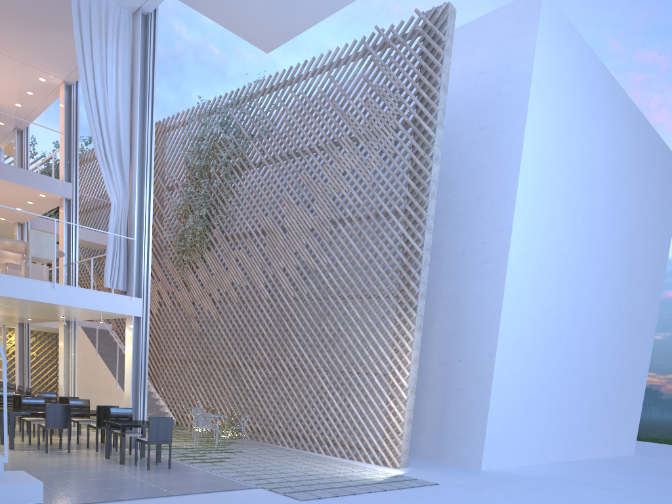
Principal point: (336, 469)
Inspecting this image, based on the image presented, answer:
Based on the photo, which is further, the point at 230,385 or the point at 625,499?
the point at 230,385

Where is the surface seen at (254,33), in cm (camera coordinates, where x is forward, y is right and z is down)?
(507, -76, -409)

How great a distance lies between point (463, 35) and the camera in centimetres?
570

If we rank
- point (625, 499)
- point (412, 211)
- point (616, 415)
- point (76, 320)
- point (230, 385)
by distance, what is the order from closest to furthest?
point (625, 499)
point (412, 211)
point (76, 320)
point (230, 385)
point (616, 415)

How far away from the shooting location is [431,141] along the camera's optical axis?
493 cm

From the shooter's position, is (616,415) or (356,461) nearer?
(356,461)

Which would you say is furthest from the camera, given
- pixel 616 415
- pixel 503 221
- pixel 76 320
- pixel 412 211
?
pixel 616 415

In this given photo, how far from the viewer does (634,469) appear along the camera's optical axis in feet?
23.3

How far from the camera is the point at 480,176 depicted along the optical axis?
565 centimetres

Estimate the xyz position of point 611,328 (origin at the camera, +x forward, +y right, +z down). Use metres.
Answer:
(7.64, 3.91, -1.99)

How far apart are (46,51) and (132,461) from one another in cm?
425

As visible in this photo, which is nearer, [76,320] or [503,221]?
[503,221]

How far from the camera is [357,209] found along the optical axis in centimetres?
542

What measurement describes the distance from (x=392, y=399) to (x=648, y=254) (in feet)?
18.2

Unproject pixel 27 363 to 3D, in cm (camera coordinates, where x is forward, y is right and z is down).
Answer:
(769, -439, -151)

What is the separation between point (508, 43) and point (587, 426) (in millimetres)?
4655

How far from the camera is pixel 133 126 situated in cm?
471

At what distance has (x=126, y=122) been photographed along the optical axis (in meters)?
4.69

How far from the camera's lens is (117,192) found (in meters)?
4.74

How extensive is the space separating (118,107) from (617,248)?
20.6 ft

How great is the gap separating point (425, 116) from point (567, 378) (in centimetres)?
357

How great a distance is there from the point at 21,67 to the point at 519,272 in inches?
221

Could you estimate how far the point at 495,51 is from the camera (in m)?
5.46
